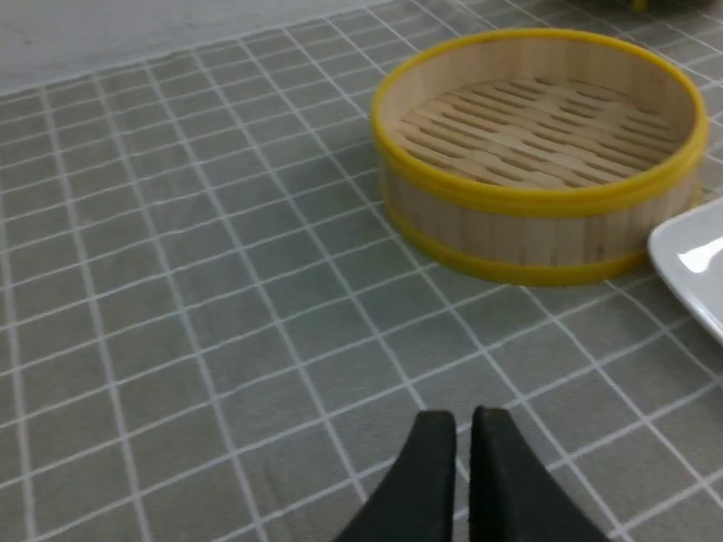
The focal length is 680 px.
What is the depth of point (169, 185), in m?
0.512
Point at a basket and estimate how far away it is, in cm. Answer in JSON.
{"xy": [541, 121], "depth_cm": 50.6}
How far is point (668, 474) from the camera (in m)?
0.323
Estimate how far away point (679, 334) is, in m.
0.386
